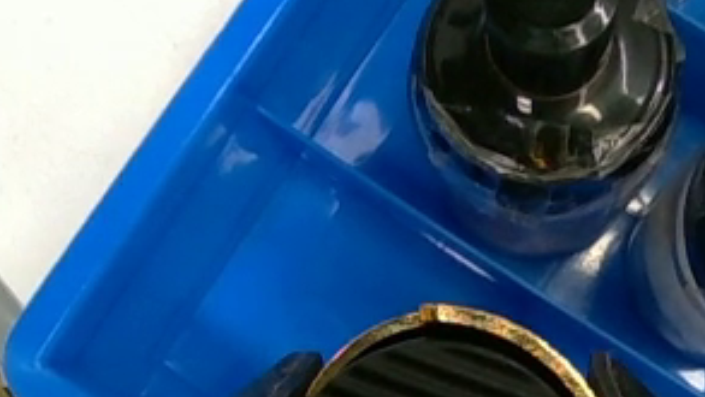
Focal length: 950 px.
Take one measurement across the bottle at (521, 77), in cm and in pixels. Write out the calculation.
Physical span ≈ 5.7 cm
Edges: (431, 9), (648, 172)
Apparent span = sqrt((648 - 431)^2 + (172 - 9)^2) = 271 px
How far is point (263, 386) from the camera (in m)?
0.129
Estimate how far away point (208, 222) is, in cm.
26.7
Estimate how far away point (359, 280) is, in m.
0.302
